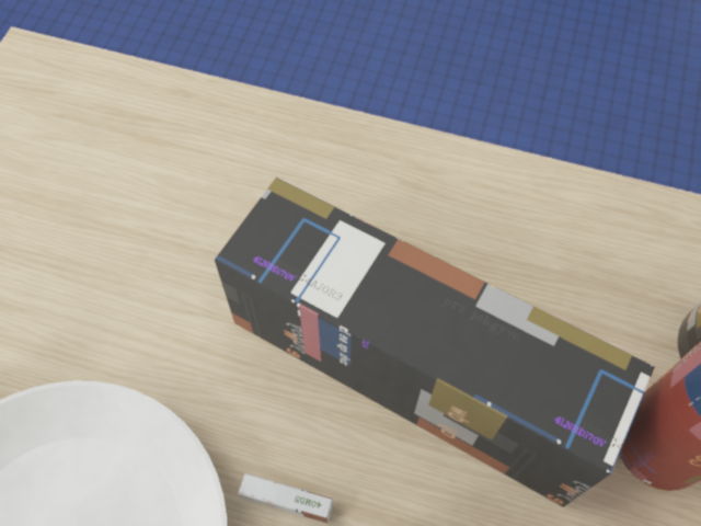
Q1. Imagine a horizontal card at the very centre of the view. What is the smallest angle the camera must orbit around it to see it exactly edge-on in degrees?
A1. Approx. 62 degrees.

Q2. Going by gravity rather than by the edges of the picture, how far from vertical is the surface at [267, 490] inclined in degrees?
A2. Approx. 90 degrees.

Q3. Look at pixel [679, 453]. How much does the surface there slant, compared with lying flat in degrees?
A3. Approx. 90 degrees.

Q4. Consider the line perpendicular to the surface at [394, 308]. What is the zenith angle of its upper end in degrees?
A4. Approx. 0 degrees.

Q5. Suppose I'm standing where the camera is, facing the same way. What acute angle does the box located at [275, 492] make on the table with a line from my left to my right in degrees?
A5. Approx. 15 degrees.

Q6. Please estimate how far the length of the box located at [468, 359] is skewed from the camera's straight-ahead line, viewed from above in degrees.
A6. Approx. 61 degrees.

